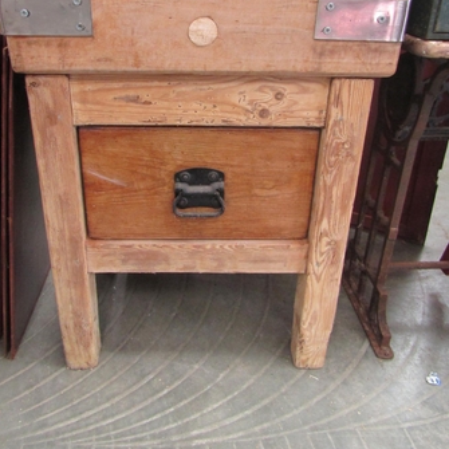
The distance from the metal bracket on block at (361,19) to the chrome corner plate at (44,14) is 48.5 centimeters.
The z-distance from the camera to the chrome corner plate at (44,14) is 96.0 centimeters.
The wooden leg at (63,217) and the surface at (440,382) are 80.6 centimeters apart.
